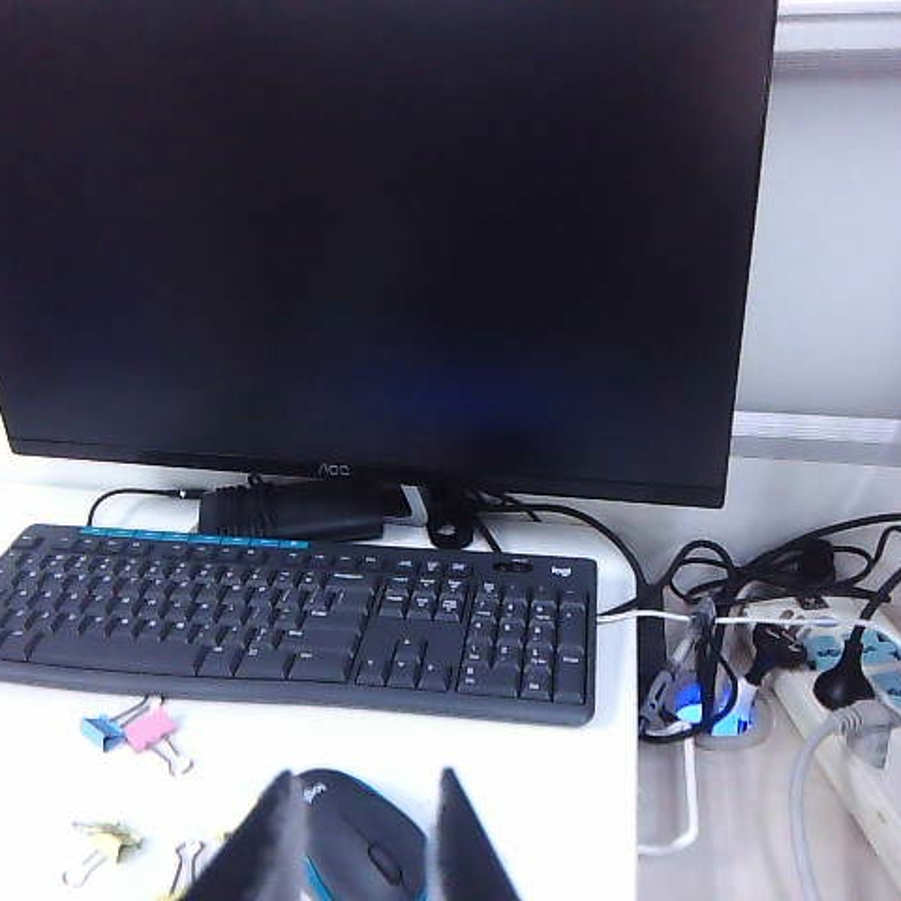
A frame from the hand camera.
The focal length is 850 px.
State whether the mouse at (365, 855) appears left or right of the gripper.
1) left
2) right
1
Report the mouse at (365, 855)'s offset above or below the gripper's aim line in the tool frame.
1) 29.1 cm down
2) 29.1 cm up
1
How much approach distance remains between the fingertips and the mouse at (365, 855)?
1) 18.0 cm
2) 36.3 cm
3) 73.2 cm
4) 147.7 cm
1
